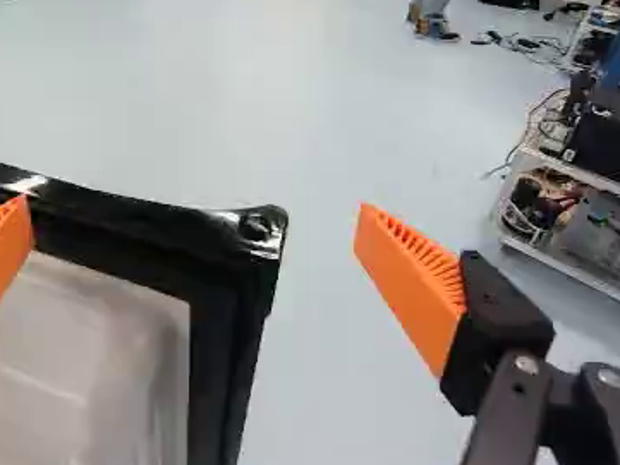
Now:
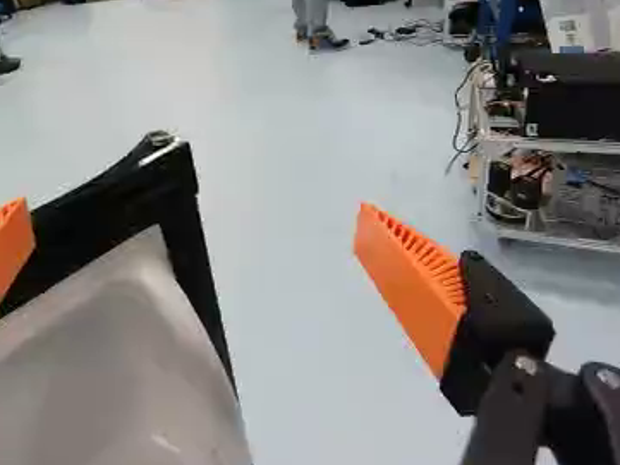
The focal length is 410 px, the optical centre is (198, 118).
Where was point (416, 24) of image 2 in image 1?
[543, 41]
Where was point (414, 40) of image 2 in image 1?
[531, 55]
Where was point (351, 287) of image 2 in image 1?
[349, 232]
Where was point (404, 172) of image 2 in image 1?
[447, 167]
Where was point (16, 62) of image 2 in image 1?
out of view
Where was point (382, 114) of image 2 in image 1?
[455, 112]
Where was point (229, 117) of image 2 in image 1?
[307, 70]
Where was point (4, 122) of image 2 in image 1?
[112, 14]
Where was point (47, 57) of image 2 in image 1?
out of view
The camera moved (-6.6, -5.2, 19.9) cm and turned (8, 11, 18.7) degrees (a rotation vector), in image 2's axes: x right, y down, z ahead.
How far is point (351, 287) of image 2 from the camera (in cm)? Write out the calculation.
In image 1: (349, 232)
Lens distortion: small
With the camera's turn undone = (349, 232) rotated by (-8, -11, -18.7) degrees = (306, 245)
Disparity in x = 306 - 351 = -45 px
Pixels from centre = 306 - 198 = 108 px
Depth = (focal length * move right - pixels from centre * move ahead) / disparity = (410 * (-6.6) - 108 * 19.9) / (-45) = (-2706 - 2149.2) / (-45) = -4855.2 / (-45) = 107.9 cm
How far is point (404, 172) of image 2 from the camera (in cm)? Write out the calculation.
In image 1: (447, 167)
Lens distortion: small
With the camera's turn undone = (447, 167) rotated by (-8, -11, -18.7) degrees = (364, 153)
Disparity in x = 364 - 404 = -40 px
Pixels from centre = 364 - 198 = 166 px
Depth = (focal length * move right - pixels from centre * move ahead) / disparity = (410 * (-6.6) - 166 * 19.9) / (-40) = (-2706 - 3303.4) / (-40) = -6009.4 / (-40) = 150.2 cm
